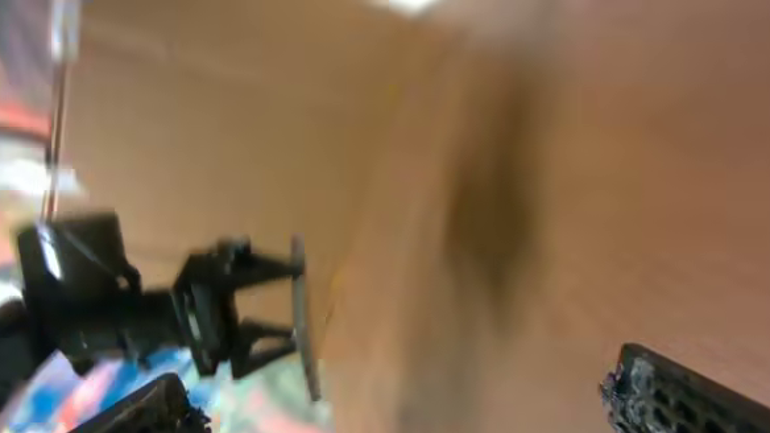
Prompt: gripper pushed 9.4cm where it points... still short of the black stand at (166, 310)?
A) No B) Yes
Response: B) Yes

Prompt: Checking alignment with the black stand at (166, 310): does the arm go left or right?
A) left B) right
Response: A) left

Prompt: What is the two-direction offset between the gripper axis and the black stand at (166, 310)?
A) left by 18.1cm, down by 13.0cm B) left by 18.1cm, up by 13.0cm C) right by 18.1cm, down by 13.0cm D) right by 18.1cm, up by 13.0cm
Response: A) left by 18.1cm, down by 13.0cm

